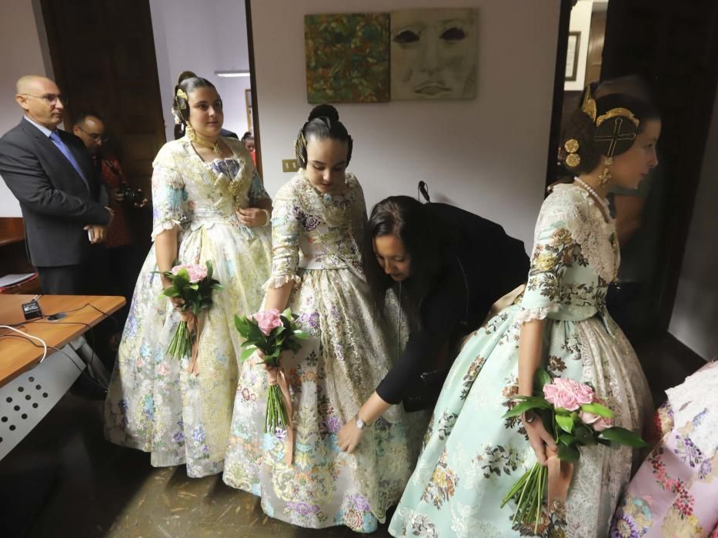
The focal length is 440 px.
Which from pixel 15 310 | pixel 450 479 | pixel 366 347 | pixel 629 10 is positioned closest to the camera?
pixel 450 479

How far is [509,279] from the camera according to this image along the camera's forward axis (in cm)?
142

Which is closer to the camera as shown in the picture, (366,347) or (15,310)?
(366,347)

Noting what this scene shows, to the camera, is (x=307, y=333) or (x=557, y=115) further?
(x=557, y=115)

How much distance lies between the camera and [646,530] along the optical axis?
1.02 metres

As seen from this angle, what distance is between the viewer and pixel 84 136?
8.92 feet

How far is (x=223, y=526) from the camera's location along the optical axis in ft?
5.23

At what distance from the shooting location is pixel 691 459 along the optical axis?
973 millimetres

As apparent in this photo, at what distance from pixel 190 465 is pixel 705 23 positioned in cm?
316

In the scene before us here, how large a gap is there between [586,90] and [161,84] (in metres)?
3.17

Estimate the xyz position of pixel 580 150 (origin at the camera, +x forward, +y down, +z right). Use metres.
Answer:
(1.07, -0.29, 0.53)

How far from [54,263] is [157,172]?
1003mm

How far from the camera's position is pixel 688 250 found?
8.31 ft

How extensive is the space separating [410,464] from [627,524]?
0.62m

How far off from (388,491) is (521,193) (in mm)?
1852

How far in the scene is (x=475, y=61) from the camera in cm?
241

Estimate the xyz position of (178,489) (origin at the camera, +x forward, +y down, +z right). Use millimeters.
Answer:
(1766, 872, -712)

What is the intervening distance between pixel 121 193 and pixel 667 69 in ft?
10.7

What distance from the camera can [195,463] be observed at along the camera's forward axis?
171 cm

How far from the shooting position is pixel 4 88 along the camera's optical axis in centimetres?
296

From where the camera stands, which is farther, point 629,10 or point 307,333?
point 629,10

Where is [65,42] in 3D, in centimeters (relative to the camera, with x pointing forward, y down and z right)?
(298, -151, -196)

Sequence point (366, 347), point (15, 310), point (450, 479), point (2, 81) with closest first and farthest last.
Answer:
point (450, 479) < point (366, 347) < point (15, 310) < point (2, 81)
